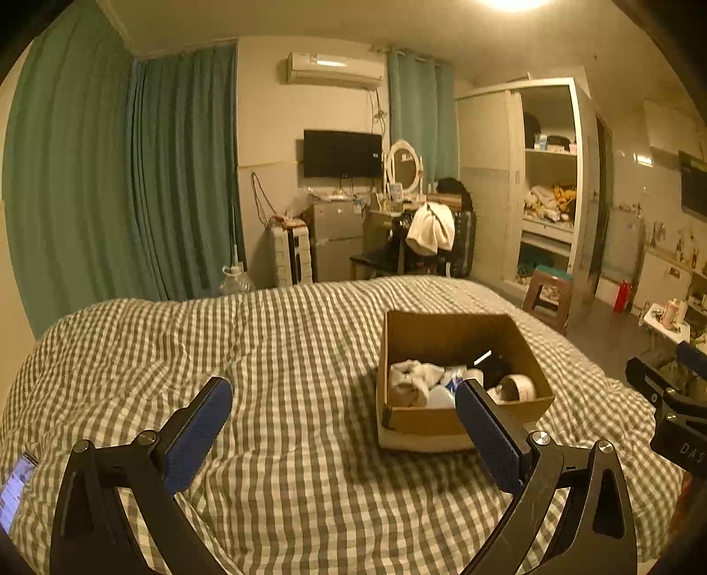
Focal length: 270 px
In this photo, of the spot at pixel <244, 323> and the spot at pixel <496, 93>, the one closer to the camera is the spot at pixel <244, 323>.
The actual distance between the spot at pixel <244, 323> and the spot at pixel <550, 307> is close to 2.13 metres.
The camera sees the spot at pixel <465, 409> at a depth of 0.10 metres.
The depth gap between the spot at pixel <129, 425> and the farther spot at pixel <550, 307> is 1.45 metres.
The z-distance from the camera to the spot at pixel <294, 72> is 1.61 metres.
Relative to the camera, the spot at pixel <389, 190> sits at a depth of 2.34 metres.
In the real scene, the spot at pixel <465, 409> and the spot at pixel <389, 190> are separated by 2.51 metres, point to point.
